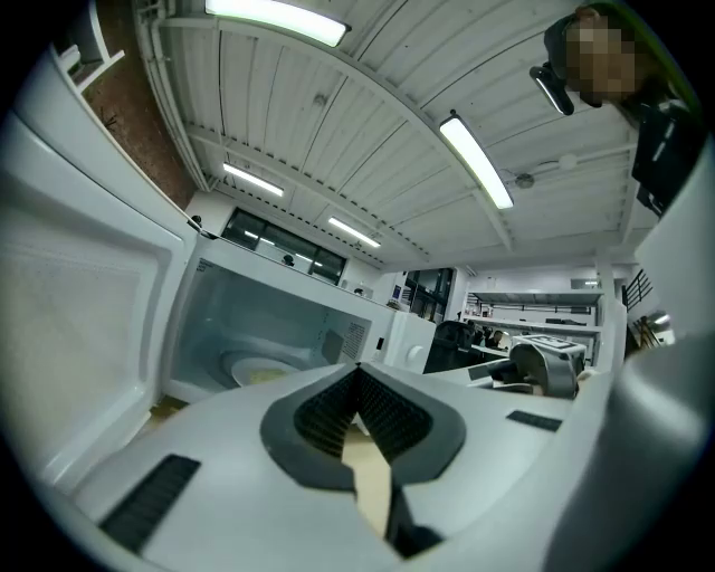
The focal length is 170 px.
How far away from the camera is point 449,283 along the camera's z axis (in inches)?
163.05

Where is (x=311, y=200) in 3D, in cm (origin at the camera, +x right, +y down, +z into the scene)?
(-93.4, -165.8, 304.8)

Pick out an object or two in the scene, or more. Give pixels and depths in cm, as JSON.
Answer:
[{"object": "plate", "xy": [264, 373], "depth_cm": 26.4}]

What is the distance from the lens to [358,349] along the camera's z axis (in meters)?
0.30

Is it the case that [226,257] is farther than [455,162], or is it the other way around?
[455,162]

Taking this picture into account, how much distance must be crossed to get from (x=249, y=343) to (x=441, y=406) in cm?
49.4

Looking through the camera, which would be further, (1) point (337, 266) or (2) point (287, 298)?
(1) point (337, 266)

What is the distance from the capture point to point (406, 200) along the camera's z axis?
8.206ft

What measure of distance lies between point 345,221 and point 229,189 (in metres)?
2.73

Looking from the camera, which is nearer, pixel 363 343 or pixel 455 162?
pixel 363 343

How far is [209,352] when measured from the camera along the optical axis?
26.7 centimetres

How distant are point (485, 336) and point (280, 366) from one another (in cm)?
342.8

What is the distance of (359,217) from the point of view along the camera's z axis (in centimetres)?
305.7

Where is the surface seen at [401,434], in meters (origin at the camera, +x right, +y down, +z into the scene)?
(0.020, 0.071, 0.063)

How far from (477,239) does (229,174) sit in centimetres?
495.0

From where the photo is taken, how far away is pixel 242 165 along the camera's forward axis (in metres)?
2.25

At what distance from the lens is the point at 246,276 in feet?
0.65

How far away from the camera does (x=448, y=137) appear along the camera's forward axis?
3.512 feet
